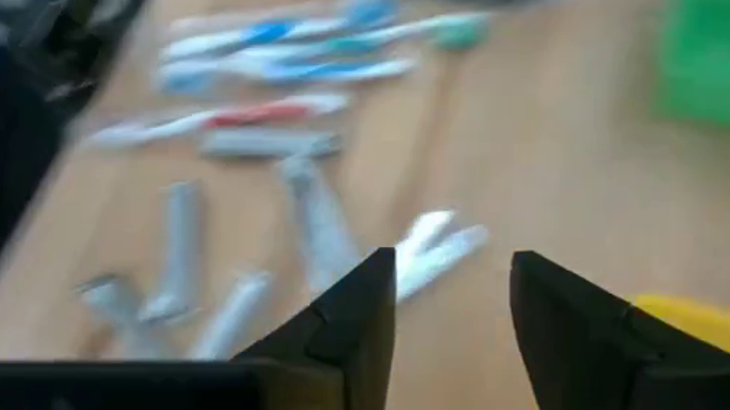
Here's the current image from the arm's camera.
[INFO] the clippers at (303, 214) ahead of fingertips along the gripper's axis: 14.8 cm
